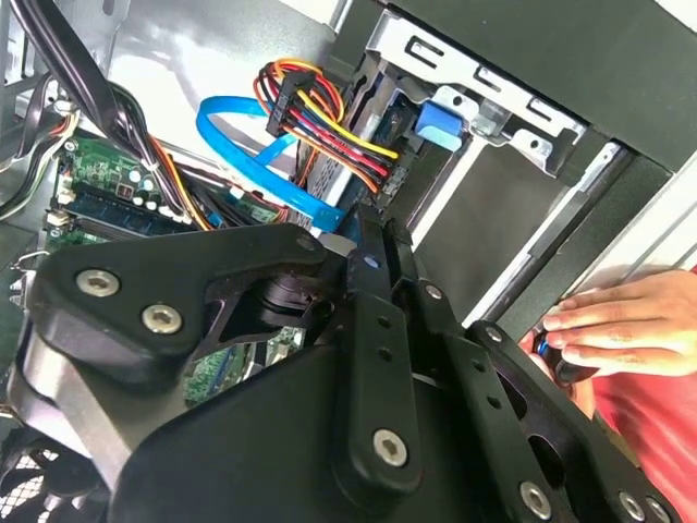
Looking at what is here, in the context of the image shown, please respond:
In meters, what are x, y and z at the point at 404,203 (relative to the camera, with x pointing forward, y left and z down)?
(0.177, -0.024, -0.023)

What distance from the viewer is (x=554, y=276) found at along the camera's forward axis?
177mm

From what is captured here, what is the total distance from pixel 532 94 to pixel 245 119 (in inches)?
8.43

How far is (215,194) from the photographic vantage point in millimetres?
266

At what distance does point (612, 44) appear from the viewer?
0.130 meters

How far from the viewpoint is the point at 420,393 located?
0.284 feet

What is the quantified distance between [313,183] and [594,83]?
0.448 ft

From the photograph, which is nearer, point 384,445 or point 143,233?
point 384,445

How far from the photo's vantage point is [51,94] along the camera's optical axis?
233 millimetres

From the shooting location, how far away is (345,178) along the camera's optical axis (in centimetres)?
17.5

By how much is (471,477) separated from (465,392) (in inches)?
0.62

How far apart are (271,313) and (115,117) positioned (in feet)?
0.515

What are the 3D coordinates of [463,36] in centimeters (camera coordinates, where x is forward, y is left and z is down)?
(12.5, -3.4, -6.5)

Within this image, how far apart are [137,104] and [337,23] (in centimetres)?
14.9

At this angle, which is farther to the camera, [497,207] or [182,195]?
[182,195]

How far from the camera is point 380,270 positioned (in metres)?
0.118

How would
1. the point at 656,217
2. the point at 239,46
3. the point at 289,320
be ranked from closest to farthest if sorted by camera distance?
the point at 289,320 → the point at 239,46 → the point at 656,217

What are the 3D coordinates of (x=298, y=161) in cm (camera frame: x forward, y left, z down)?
(26.4, 2.9, -6.0)

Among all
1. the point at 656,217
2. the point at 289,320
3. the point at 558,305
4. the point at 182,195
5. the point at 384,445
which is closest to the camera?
the point at 384,445

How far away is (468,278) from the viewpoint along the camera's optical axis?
227 millimetres

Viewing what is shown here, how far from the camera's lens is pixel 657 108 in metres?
0.142

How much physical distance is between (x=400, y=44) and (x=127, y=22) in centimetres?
21.9

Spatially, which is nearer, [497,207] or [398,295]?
[398,295]
